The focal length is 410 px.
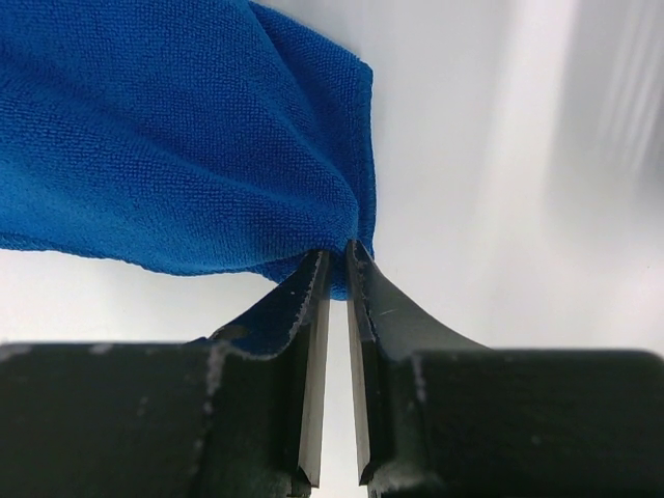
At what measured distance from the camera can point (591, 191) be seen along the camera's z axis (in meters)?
0.192

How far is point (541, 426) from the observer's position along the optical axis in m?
0.033

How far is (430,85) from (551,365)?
17.3 centimetres

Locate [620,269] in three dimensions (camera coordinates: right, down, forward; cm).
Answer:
(14.7, 1.0, 20.3)

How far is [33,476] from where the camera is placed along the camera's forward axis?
31 mm

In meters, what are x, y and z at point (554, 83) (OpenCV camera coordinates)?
(0.101, -0.077, 0.181)

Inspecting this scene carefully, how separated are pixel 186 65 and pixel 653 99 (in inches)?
8.24

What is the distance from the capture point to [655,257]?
20.0cm

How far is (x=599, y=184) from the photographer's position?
19.1 centimetres

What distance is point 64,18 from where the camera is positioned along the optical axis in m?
0.162

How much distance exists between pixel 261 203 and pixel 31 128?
0.095 m

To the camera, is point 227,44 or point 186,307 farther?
point 186,307

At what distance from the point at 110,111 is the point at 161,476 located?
177 millimetres

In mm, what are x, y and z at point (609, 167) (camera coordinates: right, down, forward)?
(131, -40, 188)

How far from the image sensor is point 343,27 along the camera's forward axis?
17.9 centimetres

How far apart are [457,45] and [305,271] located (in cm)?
13.0

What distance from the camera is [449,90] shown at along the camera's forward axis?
18.3cm

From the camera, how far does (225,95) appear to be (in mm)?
169

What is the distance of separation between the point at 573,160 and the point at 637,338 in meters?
0.108

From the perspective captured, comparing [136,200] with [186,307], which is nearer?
[136,200]

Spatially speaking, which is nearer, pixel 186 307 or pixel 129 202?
pixel 129 202
